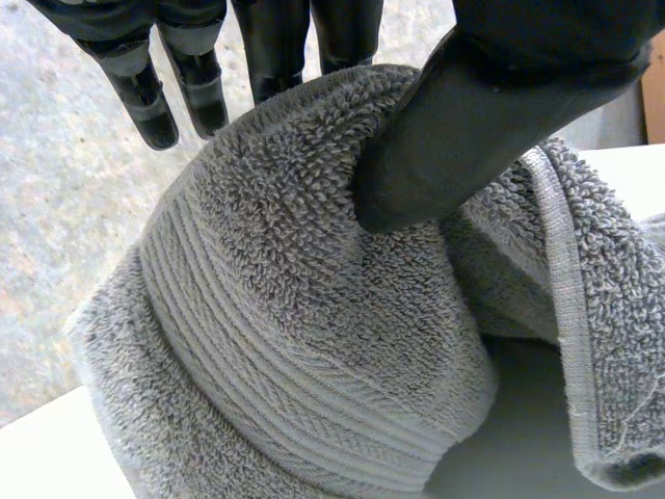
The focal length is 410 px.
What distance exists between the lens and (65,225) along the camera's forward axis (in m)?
0.564

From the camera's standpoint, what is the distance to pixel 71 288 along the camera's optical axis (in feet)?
1.892

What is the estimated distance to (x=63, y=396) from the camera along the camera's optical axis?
58.2 cm

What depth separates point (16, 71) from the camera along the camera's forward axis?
1.699ft

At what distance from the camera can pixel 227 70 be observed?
0.638 metres

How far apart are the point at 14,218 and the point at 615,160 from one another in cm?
93.3

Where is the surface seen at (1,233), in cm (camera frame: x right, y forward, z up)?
(-43.7, 53.2, 2.6)

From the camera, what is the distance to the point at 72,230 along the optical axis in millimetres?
568

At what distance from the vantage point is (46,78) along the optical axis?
533 millimetres

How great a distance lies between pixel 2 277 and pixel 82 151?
7.80 inches

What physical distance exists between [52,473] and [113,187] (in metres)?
0.365

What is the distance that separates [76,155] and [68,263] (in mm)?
152

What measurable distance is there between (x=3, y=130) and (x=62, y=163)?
0.072 meters

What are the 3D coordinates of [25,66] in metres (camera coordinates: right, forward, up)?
(-0.397, 0.522, 0.241)

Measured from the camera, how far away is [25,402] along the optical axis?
56.8cm

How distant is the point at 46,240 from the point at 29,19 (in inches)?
11.20

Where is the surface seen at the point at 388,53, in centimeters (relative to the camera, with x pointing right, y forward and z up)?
(10.3, 76.6, 37.7)

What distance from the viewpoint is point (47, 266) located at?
1.839 ft
